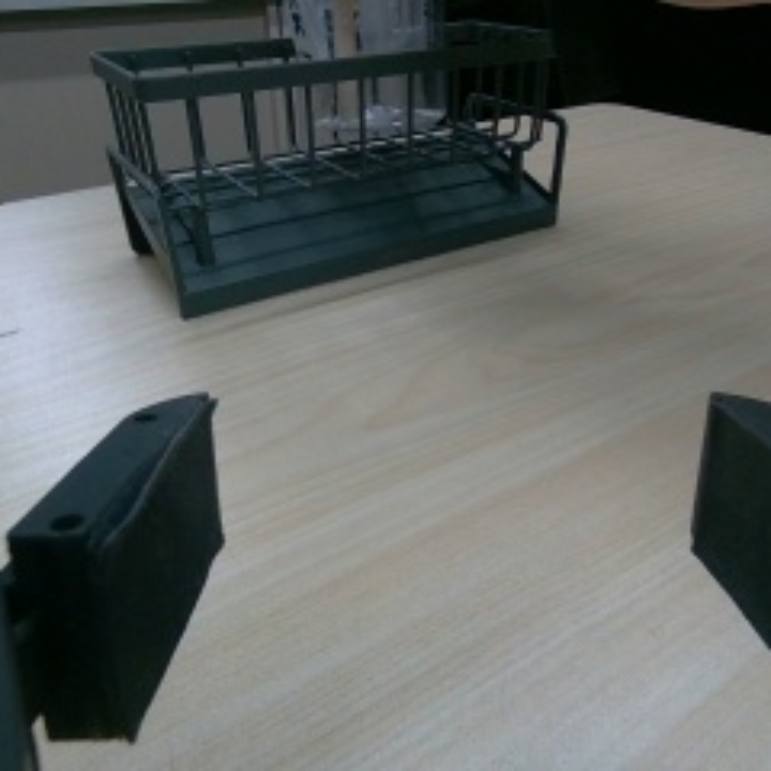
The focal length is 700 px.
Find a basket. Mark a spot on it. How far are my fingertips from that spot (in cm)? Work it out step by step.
Where the fingertips would meet: at (461, 432), depth: about 11.4 cm
Basket: at (342, 152), depth: about 42.7 cm
Forward = object depth - fingertip depth = 42.7 - 11.4 = 31.3 cm
Right of the fingertips: about -4.6 cm
Down from the fingertips: about -15.1 cm
Straight-line distance = sqrt(forward^2 + right^2 + down^2) = sqrt(31.3^2 + (-4.6)^2 + (-15.1)^2) = 35.1 cm
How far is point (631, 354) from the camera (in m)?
0.307
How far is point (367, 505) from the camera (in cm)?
22.7
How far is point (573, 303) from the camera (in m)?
0.350
